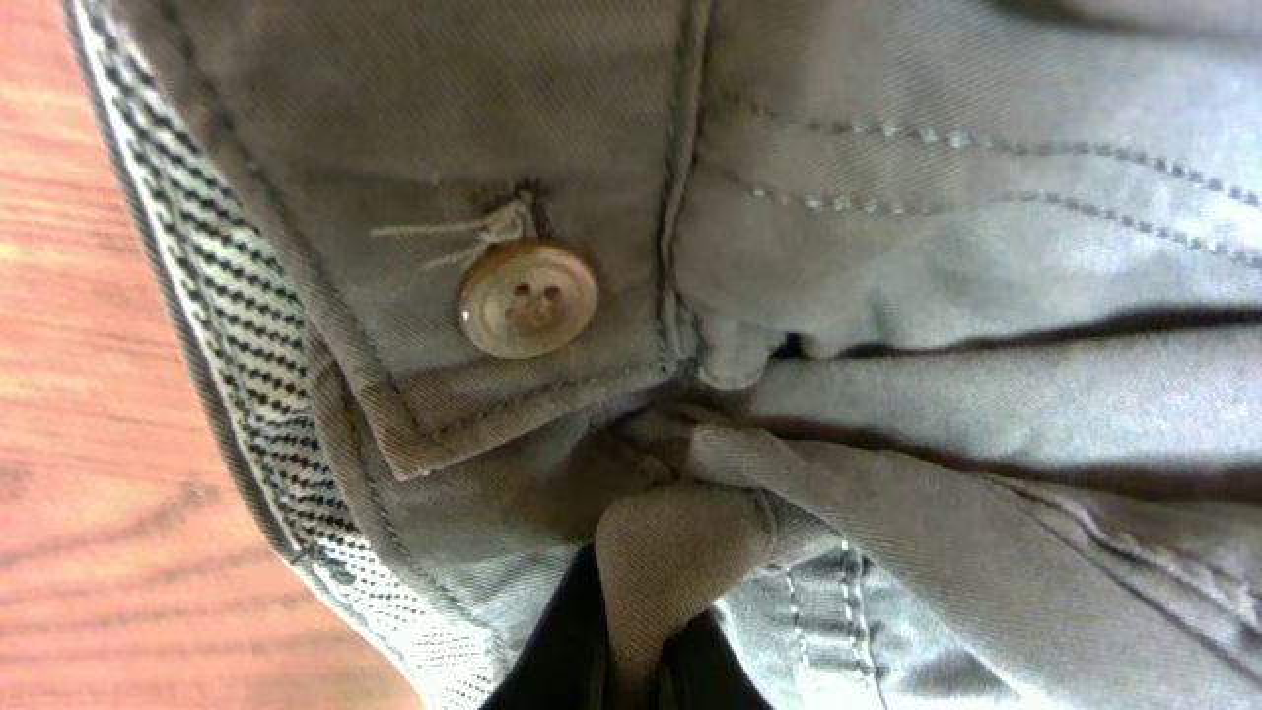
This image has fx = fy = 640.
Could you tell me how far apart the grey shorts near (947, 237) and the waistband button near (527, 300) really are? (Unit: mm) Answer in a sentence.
I'd say 65 mm.
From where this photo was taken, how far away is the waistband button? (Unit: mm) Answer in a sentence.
The waistband button sits about 99 mm away.
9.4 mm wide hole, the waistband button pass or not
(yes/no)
No
